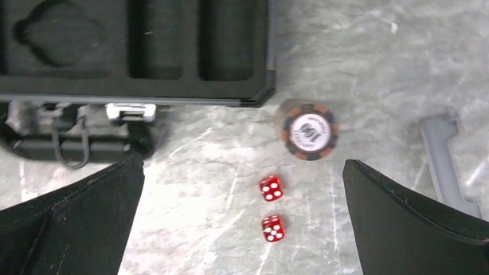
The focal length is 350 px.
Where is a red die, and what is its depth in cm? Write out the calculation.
Pixel: (270, 184)
Edge pixels: (269, 175), (273, 200)
Span in the image = √((273 - 269)² + (200 - 175)²) = 25 px
Real span ≈ 2.2 cm
Distance from the camera = focal length · real span / span in the image = 350 · 2.2 / 25 = 30.8 cm
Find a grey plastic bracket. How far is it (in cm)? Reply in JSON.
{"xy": [439, 128], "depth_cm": 30.2}
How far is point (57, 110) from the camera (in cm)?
25.7
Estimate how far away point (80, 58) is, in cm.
26.7
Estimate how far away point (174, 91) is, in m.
0.253
